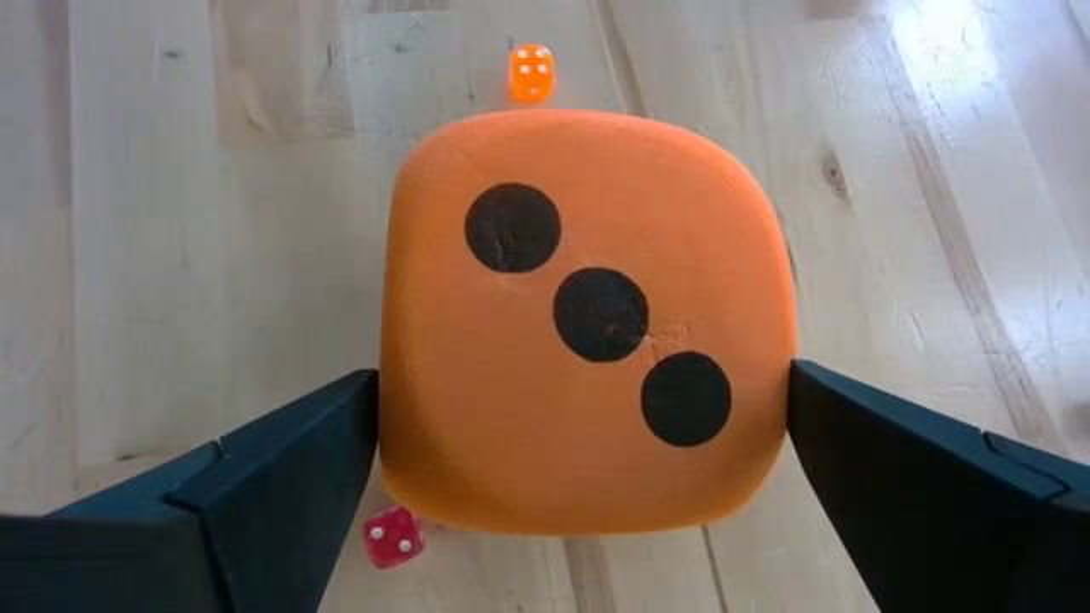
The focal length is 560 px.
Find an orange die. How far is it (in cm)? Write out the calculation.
Location: (585, 324)
Edge pixels: (579, 534), (598, 113)
Apparent size = √((598 − 579)² + (534 − 113)²) = 421 px
Physical size ≈ 7.8 cm
Depth = focal length × physical size ÷ apparent size = 560 × 7.8 ÷ 421 = 10.4 cm
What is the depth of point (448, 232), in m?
0.100
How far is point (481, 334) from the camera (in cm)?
9.8
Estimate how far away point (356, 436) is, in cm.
9.4
